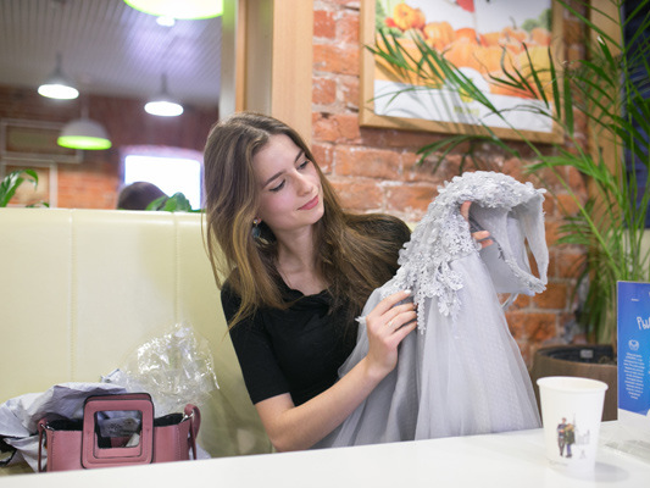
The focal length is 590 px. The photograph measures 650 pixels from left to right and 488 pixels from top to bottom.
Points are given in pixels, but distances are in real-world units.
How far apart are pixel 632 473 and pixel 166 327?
3.73 feet

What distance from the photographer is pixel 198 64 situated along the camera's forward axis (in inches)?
165

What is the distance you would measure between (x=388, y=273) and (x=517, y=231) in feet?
1.45

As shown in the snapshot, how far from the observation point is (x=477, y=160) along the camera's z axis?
206cm

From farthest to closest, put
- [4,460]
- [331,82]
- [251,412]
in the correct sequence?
[331,82]
[251,412]
[4,460]

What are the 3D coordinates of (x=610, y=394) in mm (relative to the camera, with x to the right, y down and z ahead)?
(727, 384, 1481)

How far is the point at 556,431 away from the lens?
25.2 inches

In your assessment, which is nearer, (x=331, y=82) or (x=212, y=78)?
(x=331, y=82)

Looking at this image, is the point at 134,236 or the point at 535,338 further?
the point at 535,338

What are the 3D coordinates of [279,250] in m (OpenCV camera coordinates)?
(-0.12, 0.02, 1.53)

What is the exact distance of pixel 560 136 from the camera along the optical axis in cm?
212

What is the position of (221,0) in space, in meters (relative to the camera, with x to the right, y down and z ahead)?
(-0.39, -0.91, 2.20)

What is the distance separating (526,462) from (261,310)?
2.59 feet

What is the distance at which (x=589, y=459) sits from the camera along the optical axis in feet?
2.06

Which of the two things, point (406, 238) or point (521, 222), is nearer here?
point (521, 222)

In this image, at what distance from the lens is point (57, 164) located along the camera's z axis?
3.81 meters

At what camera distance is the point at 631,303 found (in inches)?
29.4

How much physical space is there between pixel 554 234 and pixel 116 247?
59.5 inches

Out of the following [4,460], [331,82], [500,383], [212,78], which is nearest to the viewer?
[500,383]

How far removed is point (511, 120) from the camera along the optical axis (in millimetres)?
2044

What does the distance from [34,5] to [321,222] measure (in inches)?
104

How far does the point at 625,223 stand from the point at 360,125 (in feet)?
3.04

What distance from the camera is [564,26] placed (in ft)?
7.09
